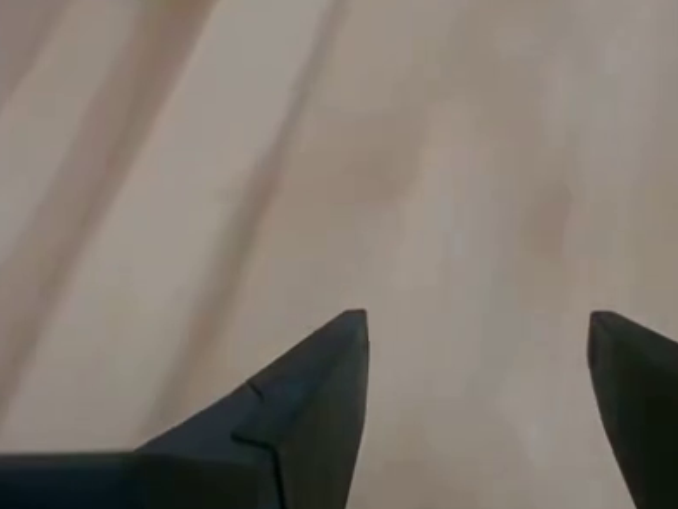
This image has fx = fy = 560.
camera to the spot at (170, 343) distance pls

approximately 18.3 cm

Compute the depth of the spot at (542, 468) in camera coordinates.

approximately 17.7 cm

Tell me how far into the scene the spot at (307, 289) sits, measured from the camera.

approximately 19.1 cm

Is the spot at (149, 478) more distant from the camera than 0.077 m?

no

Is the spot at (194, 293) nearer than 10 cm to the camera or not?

no

